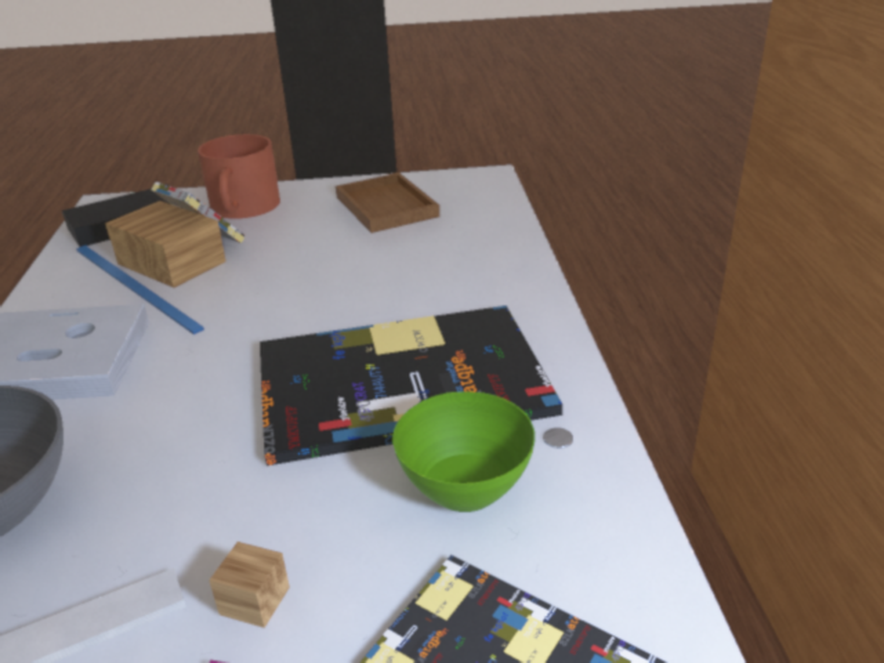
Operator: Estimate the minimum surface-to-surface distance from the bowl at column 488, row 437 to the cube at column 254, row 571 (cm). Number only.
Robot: 9.2
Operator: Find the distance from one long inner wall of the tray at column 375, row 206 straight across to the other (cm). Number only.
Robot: 7.8
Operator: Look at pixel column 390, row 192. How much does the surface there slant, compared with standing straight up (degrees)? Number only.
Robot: 90
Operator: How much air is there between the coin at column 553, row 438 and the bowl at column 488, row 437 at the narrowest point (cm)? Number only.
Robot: 4.2
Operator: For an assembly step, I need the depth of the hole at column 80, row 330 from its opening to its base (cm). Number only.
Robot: 1.0
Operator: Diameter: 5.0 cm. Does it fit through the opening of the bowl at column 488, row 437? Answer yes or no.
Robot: yes
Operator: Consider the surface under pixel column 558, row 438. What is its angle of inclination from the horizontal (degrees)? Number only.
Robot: 1
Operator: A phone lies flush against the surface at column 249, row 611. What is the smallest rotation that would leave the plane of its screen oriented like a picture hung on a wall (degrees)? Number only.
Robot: 0
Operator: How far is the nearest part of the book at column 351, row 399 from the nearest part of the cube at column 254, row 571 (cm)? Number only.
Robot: 10.2
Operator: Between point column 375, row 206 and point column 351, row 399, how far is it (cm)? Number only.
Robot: 39.4
